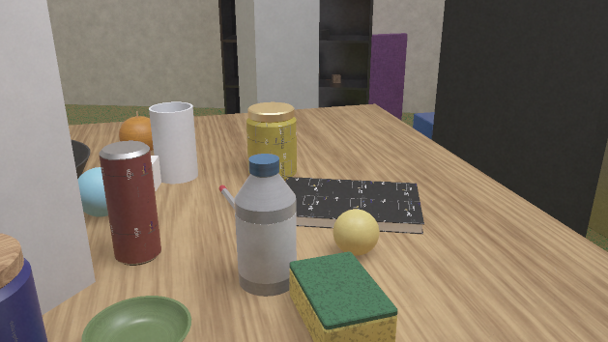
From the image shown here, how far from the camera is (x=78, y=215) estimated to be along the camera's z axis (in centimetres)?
51.0

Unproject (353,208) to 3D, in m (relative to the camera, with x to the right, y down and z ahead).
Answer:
(0.065, 0.049, 0.682)

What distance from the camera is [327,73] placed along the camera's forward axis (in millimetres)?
2604

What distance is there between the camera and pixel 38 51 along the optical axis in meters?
0.44

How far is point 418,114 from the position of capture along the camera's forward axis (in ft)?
8.02

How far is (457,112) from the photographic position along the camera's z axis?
188.6 centimetres

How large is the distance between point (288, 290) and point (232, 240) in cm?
12.8

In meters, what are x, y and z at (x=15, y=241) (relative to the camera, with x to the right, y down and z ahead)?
(-0.204, 0.050, 0.357)

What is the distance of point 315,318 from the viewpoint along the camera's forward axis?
443 mm

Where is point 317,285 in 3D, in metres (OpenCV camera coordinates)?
(0.012, 0.105, 0.472)

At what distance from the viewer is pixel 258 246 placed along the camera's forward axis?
502 mm

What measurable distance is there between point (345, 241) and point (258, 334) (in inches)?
6.09

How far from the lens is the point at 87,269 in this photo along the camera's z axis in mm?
532

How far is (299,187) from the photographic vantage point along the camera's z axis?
2.442 feet
